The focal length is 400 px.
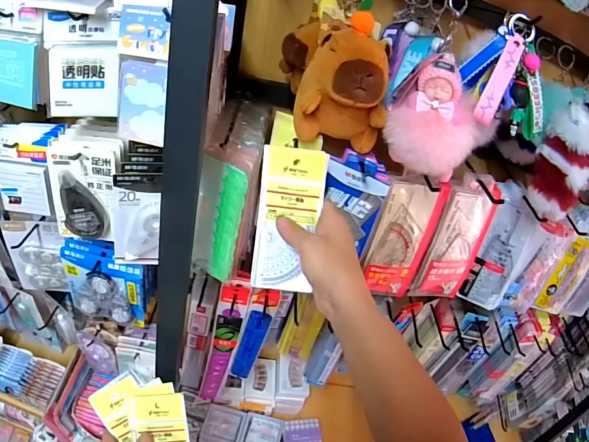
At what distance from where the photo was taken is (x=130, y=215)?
1.464 feet

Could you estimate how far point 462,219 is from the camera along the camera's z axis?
508 mm

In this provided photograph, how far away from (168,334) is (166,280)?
9.3cm

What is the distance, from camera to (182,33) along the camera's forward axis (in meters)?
0.25

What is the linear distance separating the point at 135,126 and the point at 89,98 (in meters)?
0.07

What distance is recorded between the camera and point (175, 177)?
0.32 meters

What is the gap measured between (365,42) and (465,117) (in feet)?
0.39

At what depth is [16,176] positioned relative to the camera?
43.1 cm

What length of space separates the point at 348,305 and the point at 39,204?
1.350 ft

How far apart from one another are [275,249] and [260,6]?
348 millimetres

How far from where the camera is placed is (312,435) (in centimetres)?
83.4

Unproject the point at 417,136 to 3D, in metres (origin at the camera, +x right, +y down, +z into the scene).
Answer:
(0.117, -0.076, 0.357)

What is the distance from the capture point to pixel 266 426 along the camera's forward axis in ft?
2.87

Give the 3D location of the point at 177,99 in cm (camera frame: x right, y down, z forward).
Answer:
(-8.4, -9.1, 27.9)

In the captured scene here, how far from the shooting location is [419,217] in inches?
19.70

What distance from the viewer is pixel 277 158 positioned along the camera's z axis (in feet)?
1.29

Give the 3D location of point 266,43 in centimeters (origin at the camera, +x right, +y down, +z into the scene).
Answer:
(-3.0, -25.5, 54.0)
